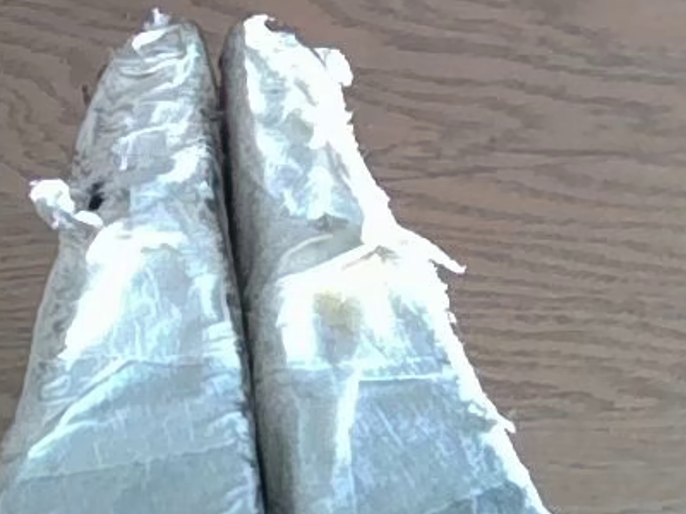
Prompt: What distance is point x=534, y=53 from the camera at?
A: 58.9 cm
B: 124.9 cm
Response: A: 58.9 cm

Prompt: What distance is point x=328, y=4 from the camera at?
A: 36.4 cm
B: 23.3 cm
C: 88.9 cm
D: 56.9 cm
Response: D: 56.9 cm

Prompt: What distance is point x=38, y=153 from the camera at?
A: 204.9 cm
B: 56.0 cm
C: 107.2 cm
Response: B: 56.0 cm

